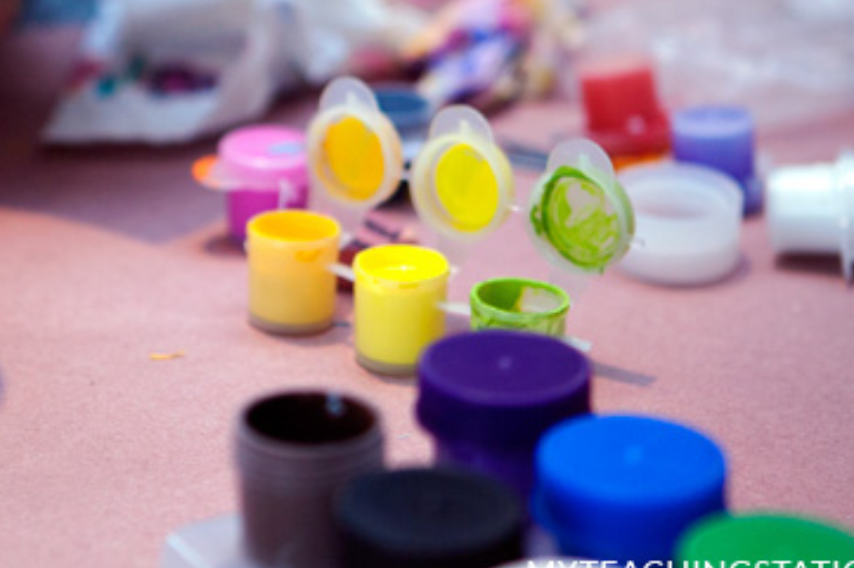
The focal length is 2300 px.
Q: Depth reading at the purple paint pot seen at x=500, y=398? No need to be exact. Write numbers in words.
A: forty-four centimetres
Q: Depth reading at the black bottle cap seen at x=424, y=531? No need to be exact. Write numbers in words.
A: forty centimetres
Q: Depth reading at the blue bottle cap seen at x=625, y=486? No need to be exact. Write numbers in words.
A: forty-two centimetres
